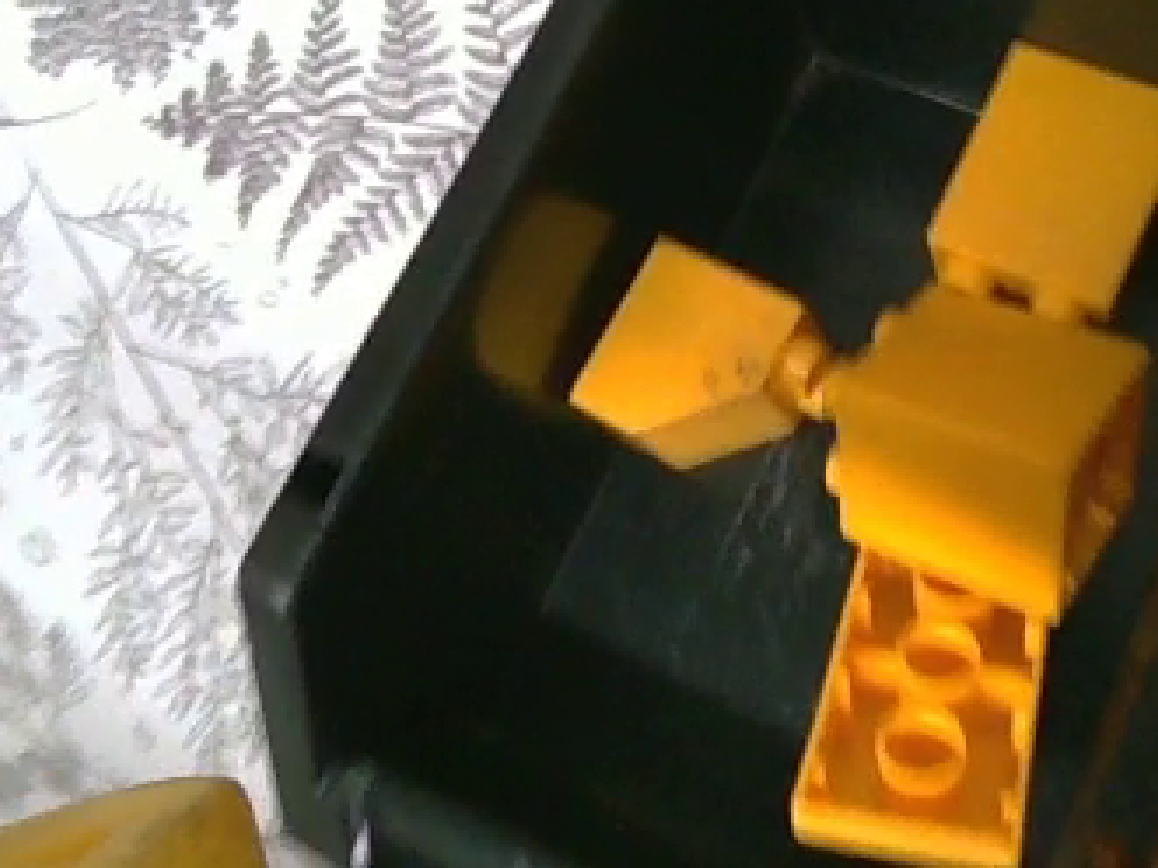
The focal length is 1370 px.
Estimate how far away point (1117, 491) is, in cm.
21.6
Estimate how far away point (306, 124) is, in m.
0.297
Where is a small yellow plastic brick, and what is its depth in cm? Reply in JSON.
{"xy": [921, 736], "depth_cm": 20.2}
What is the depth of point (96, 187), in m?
0.303
